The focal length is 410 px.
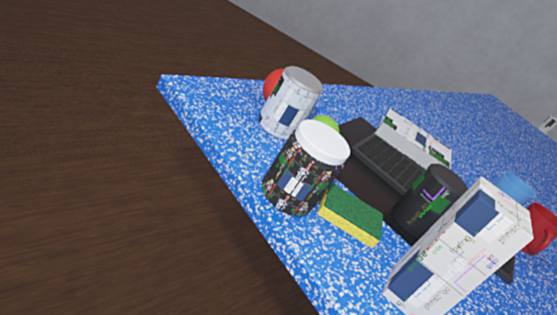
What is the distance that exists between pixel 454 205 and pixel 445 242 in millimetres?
60

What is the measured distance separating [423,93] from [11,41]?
1.88 metres

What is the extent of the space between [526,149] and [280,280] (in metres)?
1.08

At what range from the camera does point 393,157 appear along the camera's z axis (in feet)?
2.74

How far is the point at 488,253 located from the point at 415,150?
48.0 centimetres

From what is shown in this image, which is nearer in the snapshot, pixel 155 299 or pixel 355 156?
pixel 355 156

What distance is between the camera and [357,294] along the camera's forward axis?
0.51 metres

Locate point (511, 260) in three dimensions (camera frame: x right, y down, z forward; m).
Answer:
(0.423, 0.186, 0.743)

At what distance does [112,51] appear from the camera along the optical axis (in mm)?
2284

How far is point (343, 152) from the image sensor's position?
1.730ft

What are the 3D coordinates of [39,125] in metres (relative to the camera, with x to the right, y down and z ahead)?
(-0.944, -0.129, 1.630)

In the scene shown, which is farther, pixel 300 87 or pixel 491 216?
pixel 300 87

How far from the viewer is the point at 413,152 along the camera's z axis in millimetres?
916

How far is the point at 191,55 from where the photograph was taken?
2.72 m

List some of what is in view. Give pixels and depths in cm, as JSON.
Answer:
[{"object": "jar", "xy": [305, 167], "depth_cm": 51.5}, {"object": "box", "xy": [458, 253], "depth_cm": 47.1}, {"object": "can", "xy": [427, 199], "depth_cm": 63.8}]

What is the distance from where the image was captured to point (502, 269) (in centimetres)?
70.8

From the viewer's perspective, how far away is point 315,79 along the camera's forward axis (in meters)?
0.69
